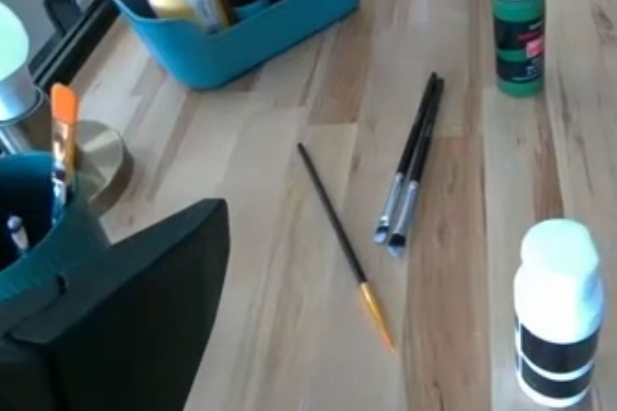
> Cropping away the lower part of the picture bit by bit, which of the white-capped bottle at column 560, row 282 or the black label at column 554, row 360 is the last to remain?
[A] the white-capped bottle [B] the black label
A
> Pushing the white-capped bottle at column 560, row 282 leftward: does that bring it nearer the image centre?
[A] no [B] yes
B
